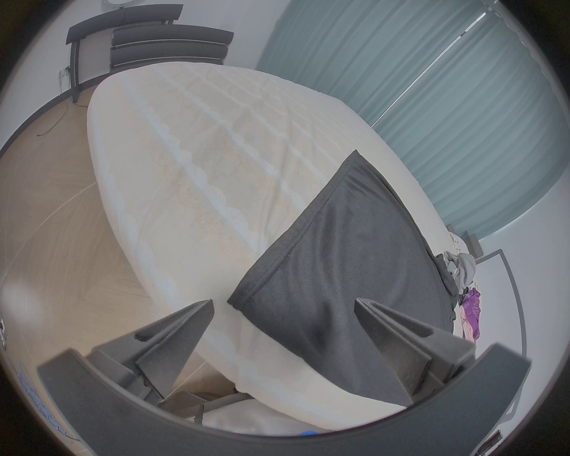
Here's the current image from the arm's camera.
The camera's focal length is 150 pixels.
Between the point at (359, 337) and the point at (368, 327), the more distant from the lens is the point at (359, 337).
The estimated distance from the point at (204, 262) to the point at (310, 162) is 204 mm.
The distance between the lens and the point at (284, 325) is 105 mm.
The picture puts the point at (171, 282) at a depth of 92 mm.
